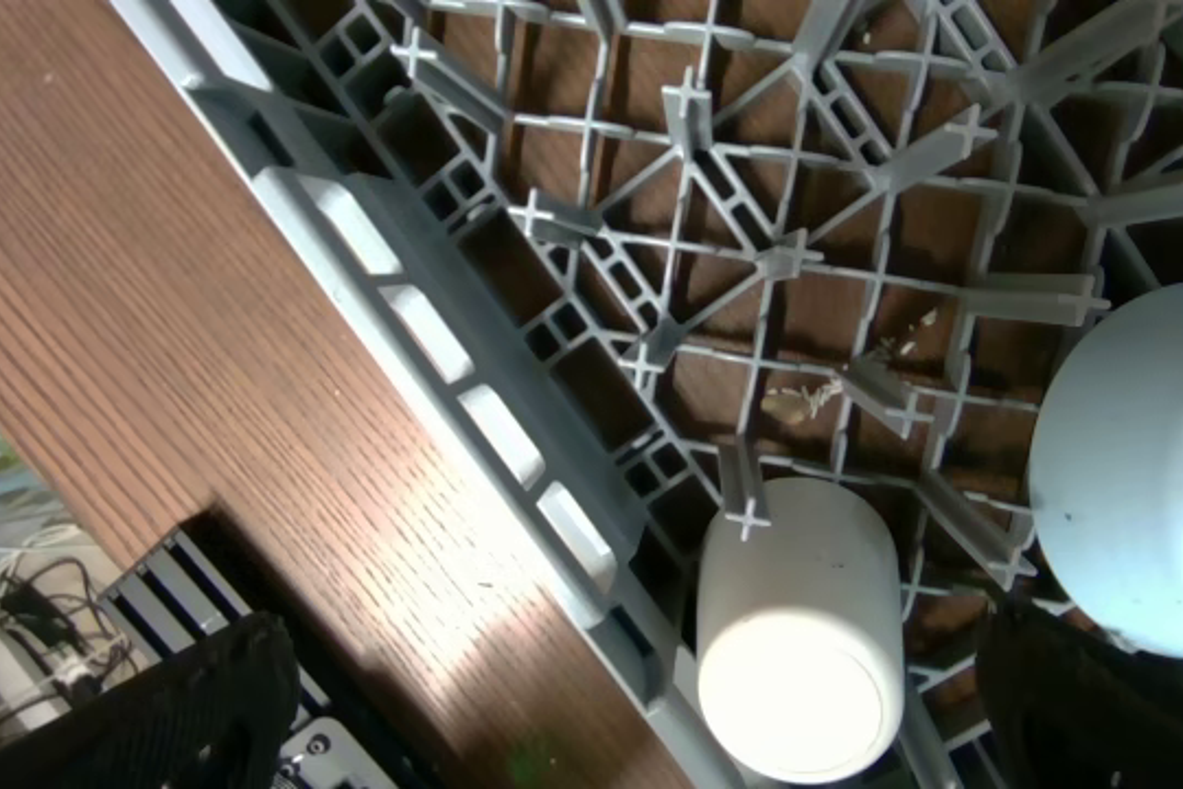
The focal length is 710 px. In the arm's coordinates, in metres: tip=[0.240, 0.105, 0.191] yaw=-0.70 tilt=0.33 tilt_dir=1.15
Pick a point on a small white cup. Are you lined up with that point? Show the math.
Small white cup: pixel (798, 588)
Spot straight below the gripper: (668, 412)
Error right in the picture ~ 0.041 m
Error up in the picture ~ -0.038 m
Picture right, in the arm's axes = (cos(yaw), sin(yaw)) = (cos(-0.70), sin(-0.70)) = (0.765, -0.644)
Picture up, in the arm's axes = (-sin(yaw), cos(yaw)) = (0.644, 0.765)
Move = error right * picture right + error up * picture up = 0.041 * (0.765, -0.644) + (-0.038) * (0.644, 0.765) = (0.007, -0.055) m
Goal = tip + move = (0.240, 0.105) + (0.007, -0.055) = (0.247, 0.050) m
Length of the move = sqrt(0.007**2 + (-0.055)**2) = 0.055 m
Lined up (within 0.02 m)? 0.055 >= 0.02, so no
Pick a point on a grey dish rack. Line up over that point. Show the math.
Grey dish rack: pixel (360, 119)
Spot straight below the gripper: (668, 412)
Error right in the picture ~ -0.120 m
Error up in the picture ~ 0.111 m
Picture right, in the arm's axes = (cos(yaw), sin(yaw)) = (cos(-0.70), sin(-0.70)) = (0.765, -0.644)
Picture up, in the arm's axes = (-sin(yaw), cos(yaw)) = (0.644, 0.765)
Move = error right * picture right + error up * picture up = -0.120 * (0.765, -0.644) + 0.111 * (0.644, 0.765) = (-0.020, 0.162) m
Goal = tip + move = (0.240, 0.105) + (-0.020, 0.162) = (0.220, 0.267) m
Length of the move = sqrt((-0.020)**2 + 0.162**2) = 0.163 m
Lined up before the move (within 0.02 m)? 0.163 >= 0.02, so no
